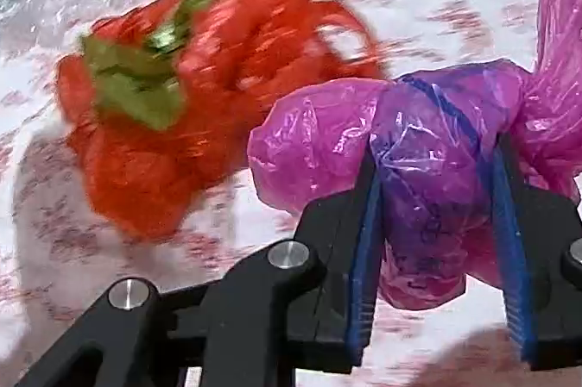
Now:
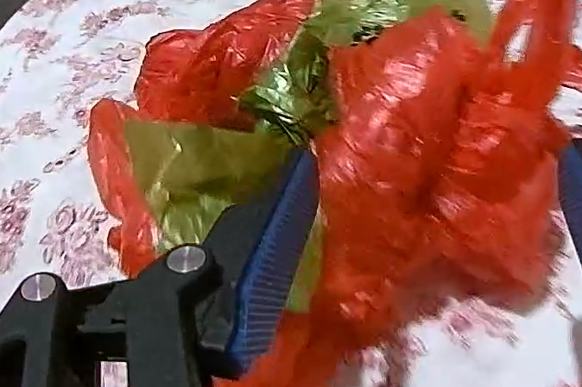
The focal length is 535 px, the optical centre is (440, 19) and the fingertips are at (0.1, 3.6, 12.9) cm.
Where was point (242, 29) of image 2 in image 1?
[147, 11]
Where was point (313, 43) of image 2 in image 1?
[185, 12]
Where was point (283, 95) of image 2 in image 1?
[168, 38]
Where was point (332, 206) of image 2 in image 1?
[183, 111]
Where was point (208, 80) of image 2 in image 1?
[127, 41]
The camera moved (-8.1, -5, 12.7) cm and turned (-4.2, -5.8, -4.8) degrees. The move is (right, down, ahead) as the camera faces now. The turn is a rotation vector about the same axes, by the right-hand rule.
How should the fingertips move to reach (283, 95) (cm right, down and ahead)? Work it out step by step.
In image 1: (168, 38)
Lens distortion: significant, but it mostly cancels in the depth
Without the rotation = (168, 38) rotated by (4.2, 5.8, 4.8) degrees = (234, -21)
Disparity in y = -21 - 95 = -116 px
Pixels from centre = -21 - 19 = -40 px
Depth = (focal length * move down - pixels from centre * move ahead) / disparity = (535 * (-5) - (-40) * 12.7) / (-116) = (-2675 - (-508)) / (-116) = -2167 / (-116) = 18.7 cm
Right of the camera ≈ -5.7 cm
Down from the camera ≈ 2.8 cm
From the fingertips = (right, down, depth) - fingertips = (-5.7, 2.8, 18.7) - (0.1, 3.6, 12.9) = (-5.8, -0.8, 5.8) cm
Between the fingers? no
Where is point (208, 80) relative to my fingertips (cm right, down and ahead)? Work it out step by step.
In image 1: (127, 41)
Lens distortion: significant, but it mostly cancels in the depth
Without the rotation = (127, 41) rotated by (4.2, 5.8, 4.8) degrees = (196, -21)
Disparity in y = -21 - 80 = -101 px
Pixels from centre = -21 - 19 = -40 px
Depth = (focal length * move down - pixels from centre * move ahead) / disparity = (535 * (-5) - (-40) * 12.7) / (-101) = (-2675 - (-508)) / (-101) = -2167 / (-101) = 21.5 cm
Right of the camera ≈ -10.0 cm
Down from the camera ≈ 2.6 cm
From the fingertips = (right, down, depth) - fingertips = (-10.0, 2.6, 21.5) - (0.1, 3.6, 12.9) = (-10.1, -1.0, 8.6) cm
Between the fingers? no
